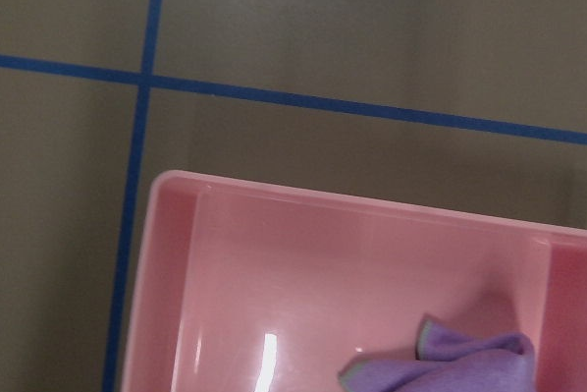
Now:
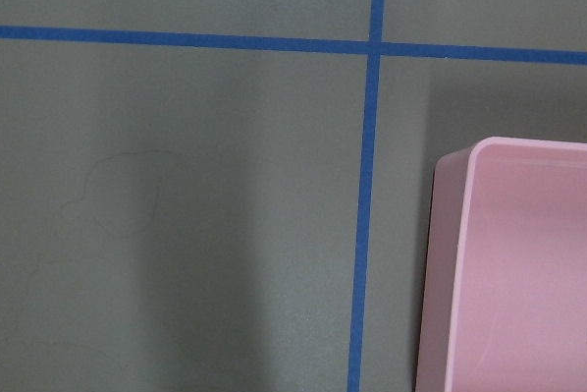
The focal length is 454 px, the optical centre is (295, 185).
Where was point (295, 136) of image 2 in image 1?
[63, 156]
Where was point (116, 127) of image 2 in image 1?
out of view
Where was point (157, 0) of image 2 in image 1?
out of view
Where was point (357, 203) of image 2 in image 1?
[119, 226]
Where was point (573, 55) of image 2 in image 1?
[330, 102]
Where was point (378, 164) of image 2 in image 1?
[142, 189]
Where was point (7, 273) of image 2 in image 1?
out of view
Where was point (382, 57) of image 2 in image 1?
[152, 89]
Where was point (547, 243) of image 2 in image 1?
[297, 276]
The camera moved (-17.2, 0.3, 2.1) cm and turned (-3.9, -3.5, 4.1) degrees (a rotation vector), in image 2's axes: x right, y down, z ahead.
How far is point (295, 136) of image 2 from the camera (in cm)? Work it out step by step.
In image 1: (63, 156)
Lens distortion: small
Without the rotation = (63, 156) rotated by (3.9, 3.5, -4.1) degrees = (93, 141)
Disparity in x = 93 - 295 = -202 px
Pixels from centre = 93 - 295 = -202 px
Depth = (focal length × move right - pixels from centre × move ahead) / disparity = (454 × (-17.2) - (-202) × 2.1) / (-202) = (-7808.8 - (-424.2)) / (-202) = -7384.6 / (-202) = 36.6 cm
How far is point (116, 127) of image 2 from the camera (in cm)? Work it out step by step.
In image 1: out of view, so can't triangulate
Estimated depth ≈ 36.8 cm
